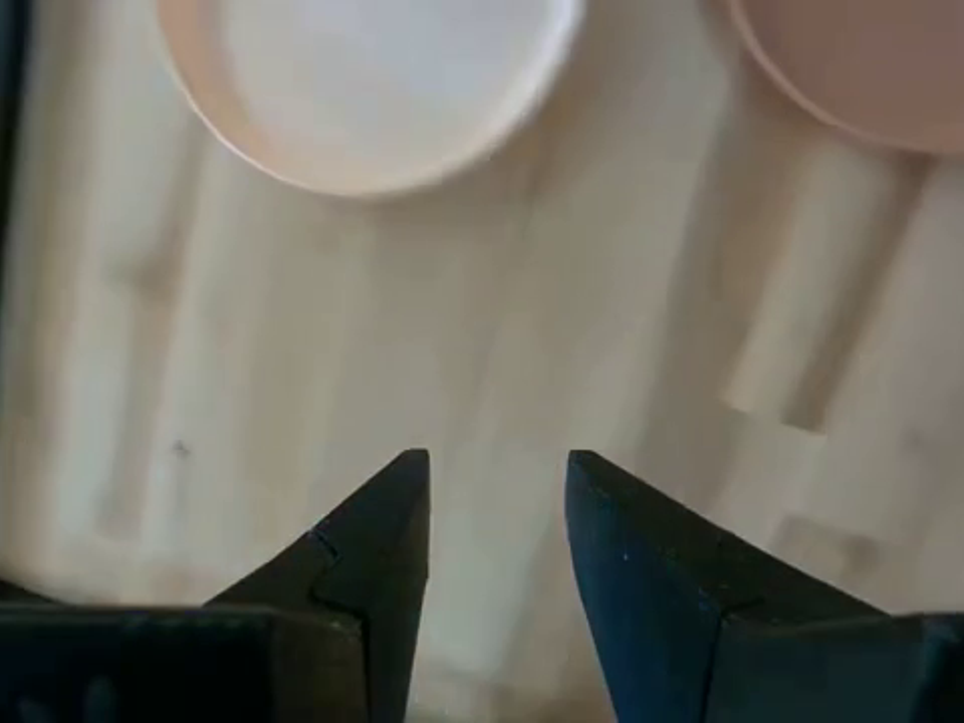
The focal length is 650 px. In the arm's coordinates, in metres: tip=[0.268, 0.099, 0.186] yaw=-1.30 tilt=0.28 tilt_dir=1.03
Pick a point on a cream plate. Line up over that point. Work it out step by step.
Cream plate: at (372, 81)
Going straight down, the gripper lands at: (552, 345)
Error right in the image ≈ -0.082 m
Error up in the image ≈ 0.119 m
Image right, in the arm's axes = (cos(yaw), sin(yaw)) = (cos(-1.30), sin(-1.30)) = (0.267, -0.964)
Image up, in the arm's axes = (-sin(yaw), cos(yaw)) = (0.964, 0.267)
Move = error right × image right + error up × image up = -0.082 × (0.267, -0.964) + 0.119 × (0.964, 0.267) = (0.093, 0.111) m
Goal = tip + move = (0.268, 0.099) + (0.093, 0.111) = (0.361, 0.210) m
Distance to move = √(0.093² + 0.111²) = 0.145 m
Already lined up (within 0.02 m)? 0.145 ≥ 0.02, so no
